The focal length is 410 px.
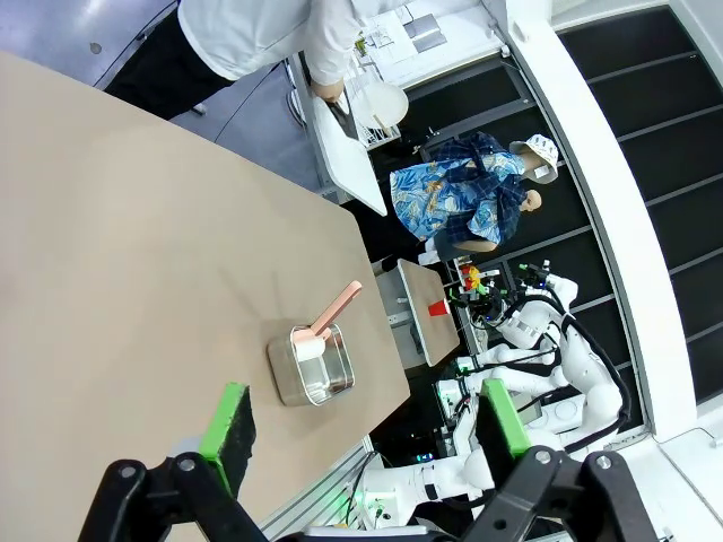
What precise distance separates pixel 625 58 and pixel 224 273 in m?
5.003

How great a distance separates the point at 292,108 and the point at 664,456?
190.97 inches

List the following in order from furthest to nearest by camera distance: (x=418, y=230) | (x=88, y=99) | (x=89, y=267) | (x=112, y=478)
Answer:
(x=418, y=230), (x=88, y=99), (x=89, y=267), (x=112, y=478)

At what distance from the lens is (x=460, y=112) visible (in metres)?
4.472

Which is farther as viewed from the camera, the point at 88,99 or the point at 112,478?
the point at 88,99

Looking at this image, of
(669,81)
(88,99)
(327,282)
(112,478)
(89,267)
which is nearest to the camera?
(112,478)

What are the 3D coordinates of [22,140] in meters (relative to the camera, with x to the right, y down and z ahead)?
(-0.353, -0.143, 0.307)

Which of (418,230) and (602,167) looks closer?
(418,230)

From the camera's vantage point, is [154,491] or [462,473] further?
[462,473]

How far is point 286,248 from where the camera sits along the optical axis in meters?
0.789

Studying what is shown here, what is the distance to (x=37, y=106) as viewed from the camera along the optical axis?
1.084 ft

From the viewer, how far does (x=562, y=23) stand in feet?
12.180

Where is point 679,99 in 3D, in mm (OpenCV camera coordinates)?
(3578, -1981, 3274)

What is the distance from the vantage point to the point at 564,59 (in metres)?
3.749

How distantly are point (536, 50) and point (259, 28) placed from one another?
13.912 ft

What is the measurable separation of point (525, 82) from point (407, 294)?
3.521 metres

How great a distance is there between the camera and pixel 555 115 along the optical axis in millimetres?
3833

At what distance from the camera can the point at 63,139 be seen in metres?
0.364

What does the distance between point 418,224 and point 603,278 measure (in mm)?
2899

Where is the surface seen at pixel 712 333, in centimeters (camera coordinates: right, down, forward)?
(376.5, 60.5, 318.9)

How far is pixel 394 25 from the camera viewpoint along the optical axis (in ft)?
13.372

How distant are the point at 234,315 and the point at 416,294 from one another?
1.730 m

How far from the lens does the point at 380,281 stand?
221.7 cm
